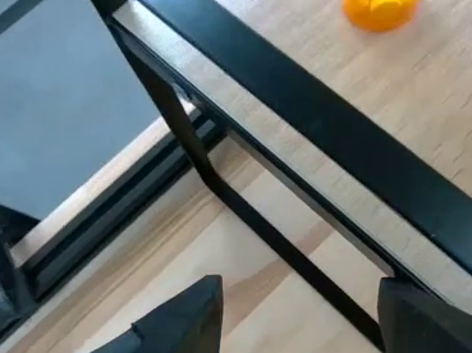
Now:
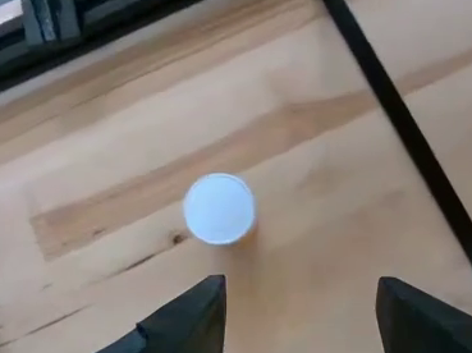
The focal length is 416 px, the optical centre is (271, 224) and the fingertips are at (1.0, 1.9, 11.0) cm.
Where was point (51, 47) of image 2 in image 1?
[12, 319]
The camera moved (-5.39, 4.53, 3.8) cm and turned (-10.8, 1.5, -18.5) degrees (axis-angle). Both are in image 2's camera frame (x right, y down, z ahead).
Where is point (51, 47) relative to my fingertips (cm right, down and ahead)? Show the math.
Match in image 1: (12, 319)
Lens distortion: small
With the camera's turn undone = (12, 319) rotated by (10.8, -1.5, 18.5) degrees = (-6, 152)
Disparity in y = 152 − 47 = 105 px
Pixels from centre = 152 − 224 = -72 px
Depth = (focal length × move down − pixels from centre × move ahead) / disparity = (416 × 4.53 − (-72) × 3.8) / 105 = (1884.48 − (-273.6)) / 105 = 2158.08 / 105 = 20.6 cm
Right of the camera ≈ -11.1 cm
Down from the camera ≈ -8.8 cm
Offset = (right, down, depth) − fingertips = (-11.1, -8.8, 20.6) − (1.0, 1.9, 11.0) = (-12.1, -10.7, 9.6) cm
Between the fingers? no
